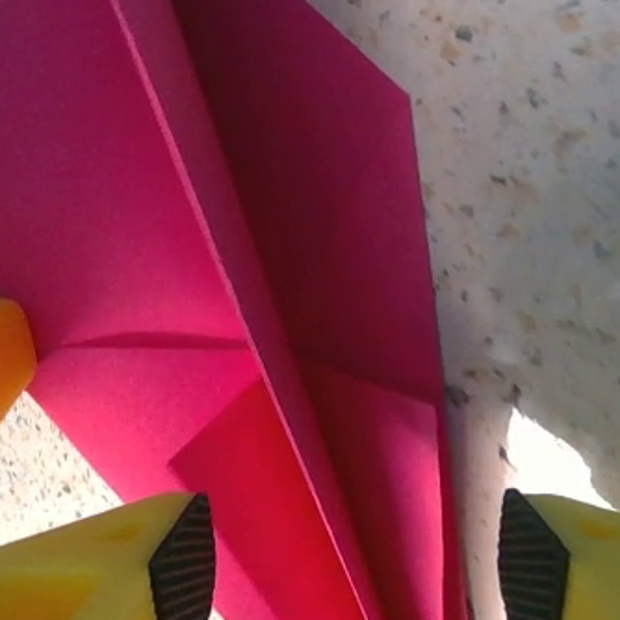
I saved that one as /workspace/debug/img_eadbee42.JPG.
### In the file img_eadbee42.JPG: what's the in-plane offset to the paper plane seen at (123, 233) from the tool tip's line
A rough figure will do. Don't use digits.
left four centimetres, up two centimetres

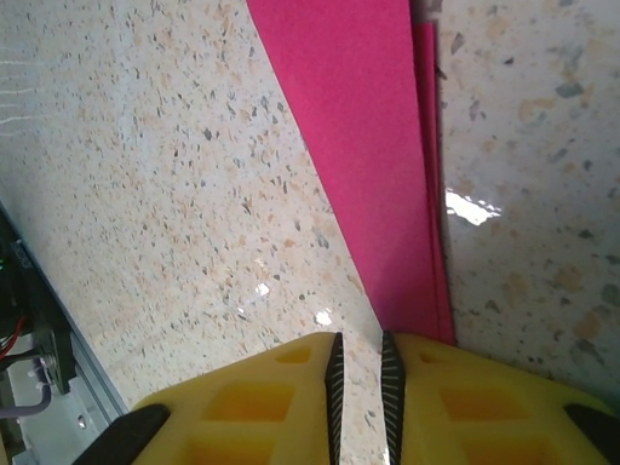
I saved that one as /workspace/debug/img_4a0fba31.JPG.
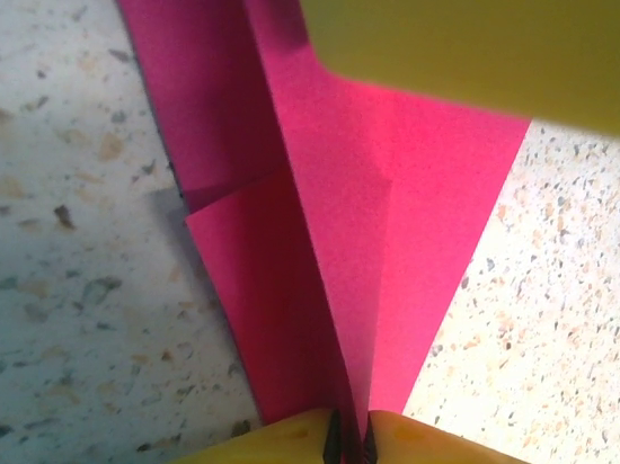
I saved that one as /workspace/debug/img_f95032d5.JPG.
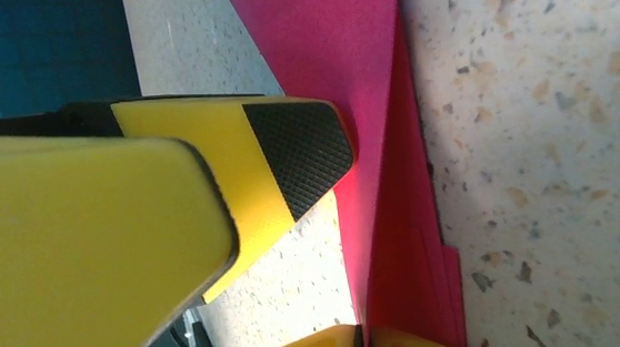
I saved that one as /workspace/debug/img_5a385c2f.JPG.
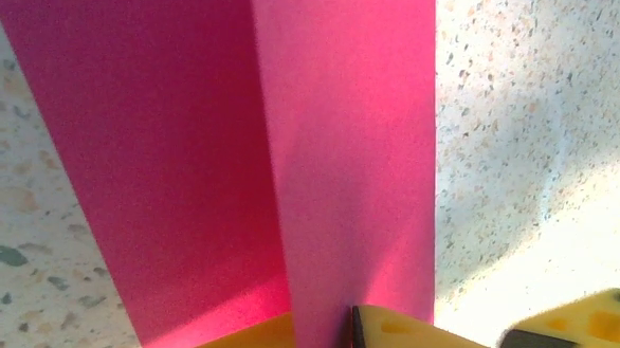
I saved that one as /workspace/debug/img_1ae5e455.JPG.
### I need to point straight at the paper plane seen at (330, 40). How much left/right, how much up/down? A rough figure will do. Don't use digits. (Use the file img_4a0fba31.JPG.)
left one centimetre, up six centimetres

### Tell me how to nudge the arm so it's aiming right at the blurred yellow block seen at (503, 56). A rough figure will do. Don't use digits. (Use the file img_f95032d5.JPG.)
right one centimetre, up seven centimetres

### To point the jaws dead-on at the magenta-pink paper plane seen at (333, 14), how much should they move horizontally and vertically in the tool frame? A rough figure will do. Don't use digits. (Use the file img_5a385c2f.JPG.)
left one centimetre, up six centimetres

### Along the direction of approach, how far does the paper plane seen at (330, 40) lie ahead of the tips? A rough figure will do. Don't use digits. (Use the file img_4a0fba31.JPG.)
two centimetres

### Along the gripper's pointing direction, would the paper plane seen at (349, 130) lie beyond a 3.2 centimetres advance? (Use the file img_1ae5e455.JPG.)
no

